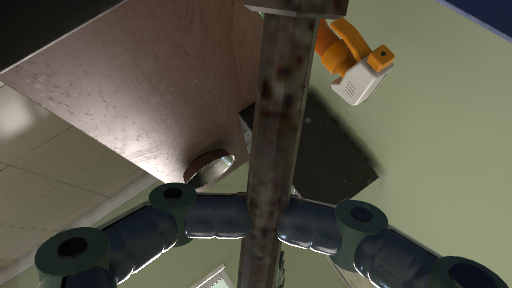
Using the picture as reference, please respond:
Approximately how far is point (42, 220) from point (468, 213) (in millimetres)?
2605

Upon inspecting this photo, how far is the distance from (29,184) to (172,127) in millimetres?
1724

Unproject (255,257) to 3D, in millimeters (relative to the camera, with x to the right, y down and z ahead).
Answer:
(0, 26, 77)

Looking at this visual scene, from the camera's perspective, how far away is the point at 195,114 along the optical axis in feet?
2.118

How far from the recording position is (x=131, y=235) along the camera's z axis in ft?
0.207

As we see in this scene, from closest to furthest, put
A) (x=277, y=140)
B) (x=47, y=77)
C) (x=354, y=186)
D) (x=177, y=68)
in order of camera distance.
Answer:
(x=277, y=140) < (x=47, y=77) < (x=177, y=68) < (x=354, y=186)

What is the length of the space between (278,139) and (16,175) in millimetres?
2136

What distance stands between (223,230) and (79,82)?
397mm

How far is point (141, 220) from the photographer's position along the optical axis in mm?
66

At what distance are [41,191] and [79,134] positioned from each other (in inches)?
21.18

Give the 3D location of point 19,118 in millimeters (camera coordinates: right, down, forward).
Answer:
(-1042, -112, 1467)

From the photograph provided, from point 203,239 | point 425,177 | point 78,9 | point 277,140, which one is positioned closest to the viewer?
point 277,140

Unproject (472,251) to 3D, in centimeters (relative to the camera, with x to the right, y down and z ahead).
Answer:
(38.8, 19.3, 59.7)

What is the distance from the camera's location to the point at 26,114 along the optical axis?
1473 mm

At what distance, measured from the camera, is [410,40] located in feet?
1.381

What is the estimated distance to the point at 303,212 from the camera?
0.240ft

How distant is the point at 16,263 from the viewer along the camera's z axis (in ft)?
8.503

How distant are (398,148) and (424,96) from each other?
0.543 ft

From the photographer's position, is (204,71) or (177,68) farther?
(204,71)

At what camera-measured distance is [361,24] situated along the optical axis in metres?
0.487

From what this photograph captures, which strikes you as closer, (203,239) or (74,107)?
(74,107)

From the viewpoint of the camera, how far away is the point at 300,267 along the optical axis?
2.496 m

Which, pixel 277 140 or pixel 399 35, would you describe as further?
pixel 399 35
